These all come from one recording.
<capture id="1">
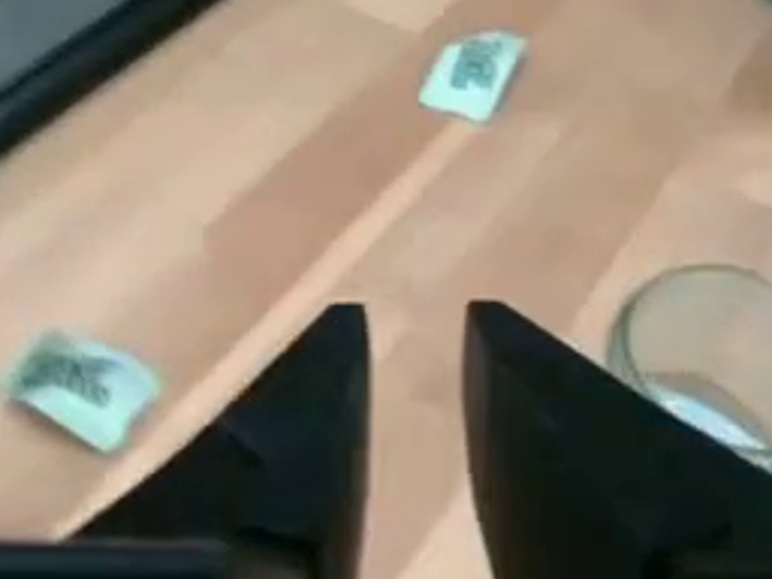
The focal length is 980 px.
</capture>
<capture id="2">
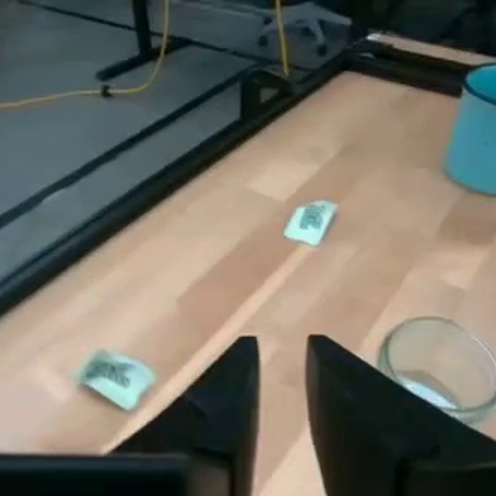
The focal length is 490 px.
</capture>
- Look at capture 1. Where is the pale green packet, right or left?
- Left
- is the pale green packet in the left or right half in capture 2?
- Left
